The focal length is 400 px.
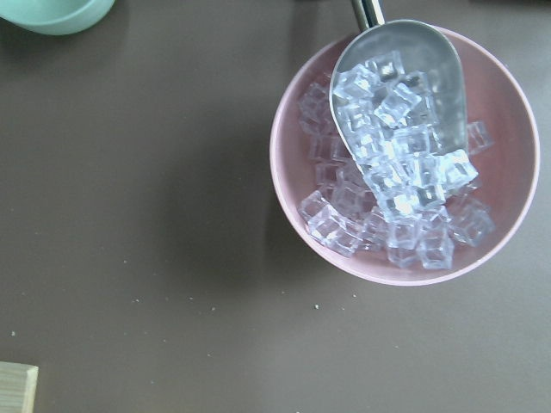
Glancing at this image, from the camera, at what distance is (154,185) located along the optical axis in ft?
1.281

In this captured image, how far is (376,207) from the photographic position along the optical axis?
0.324 metres

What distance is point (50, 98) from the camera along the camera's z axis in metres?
0.399

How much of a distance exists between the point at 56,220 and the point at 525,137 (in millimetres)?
419

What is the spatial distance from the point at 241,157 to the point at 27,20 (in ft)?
0.798

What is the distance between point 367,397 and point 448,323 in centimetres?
10.4

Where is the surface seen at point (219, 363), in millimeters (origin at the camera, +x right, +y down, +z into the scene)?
(-53, 149, 375)

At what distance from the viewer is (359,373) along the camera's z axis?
37.3 cm

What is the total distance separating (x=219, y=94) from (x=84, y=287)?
229 mm

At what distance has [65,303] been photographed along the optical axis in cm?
38.1

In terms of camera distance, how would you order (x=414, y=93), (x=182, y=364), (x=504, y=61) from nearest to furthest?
1. (x=414, y=93)
2. (x=182, y=364)
3. (x=504, y=61)

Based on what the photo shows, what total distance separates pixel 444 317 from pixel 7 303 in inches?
16.46

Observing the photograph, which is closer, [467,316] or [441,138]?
[441,138]

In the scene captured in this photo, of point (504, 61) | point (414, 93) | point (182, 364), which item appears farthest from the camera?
point (504, 61)

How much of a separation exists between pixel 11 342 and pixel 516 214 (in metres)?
0.454

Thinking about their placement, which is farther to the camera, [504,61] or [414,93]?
[504,61]

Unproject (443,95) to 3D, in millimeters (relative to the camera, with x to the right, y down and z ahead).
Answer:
(127, -83, 302)

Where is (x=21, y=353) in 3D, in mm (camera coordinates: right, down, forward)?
(-242, 141, 376)

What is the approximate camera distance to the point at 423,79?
0.990ft

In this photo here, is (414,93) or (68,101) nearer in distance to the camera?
(414,93)

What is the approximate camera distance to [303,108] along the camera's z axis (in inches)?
12.83

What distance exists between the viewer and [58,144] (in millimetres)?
395

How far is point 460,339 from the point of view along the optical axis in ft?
1.232
